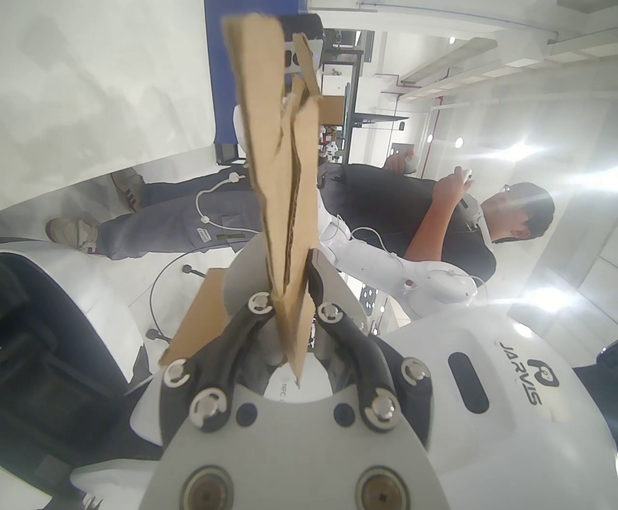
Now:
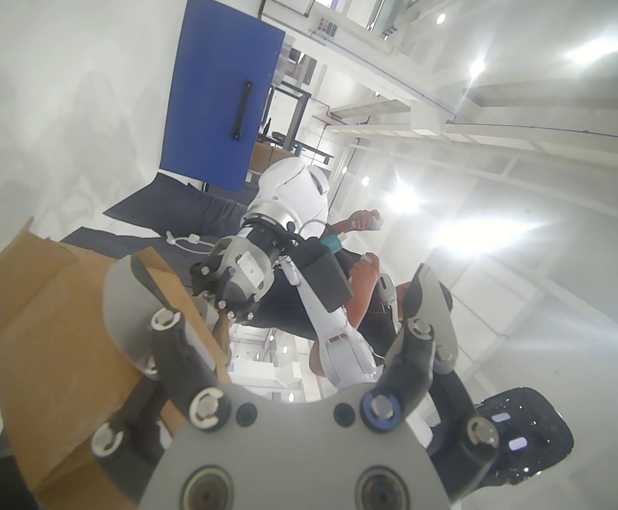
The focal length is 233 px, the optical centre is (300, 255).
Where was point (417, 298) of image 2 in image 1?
moved
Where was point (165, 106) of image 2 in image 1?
[209, 75]
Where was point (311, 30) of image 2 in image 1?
[358, 2]
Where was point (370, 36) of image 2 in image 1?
out of view
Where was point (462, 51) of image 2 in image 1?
out of view
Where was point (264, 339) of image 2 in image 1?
hidden
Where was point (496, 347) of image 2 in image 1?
out of view
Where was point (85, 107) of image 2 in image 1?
[128, 56]
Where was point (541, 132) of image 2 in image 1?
out of view
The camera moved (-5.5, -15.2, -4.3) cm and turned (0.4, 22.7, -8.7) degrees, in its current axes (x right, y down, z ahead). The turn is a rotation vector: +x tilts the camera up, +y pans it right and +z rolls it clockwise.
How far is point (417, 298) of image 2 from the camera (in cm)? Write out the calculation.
Same point in image 1: it moved, so can't triangulate
Estimated depth ≈ 9.9 cm
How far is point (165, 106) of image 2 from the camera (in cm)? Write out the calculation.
Same point in image 1: (209, 75)
Lens distortion: too large to triangulate
Estimated depth ≈ 45.1 cm
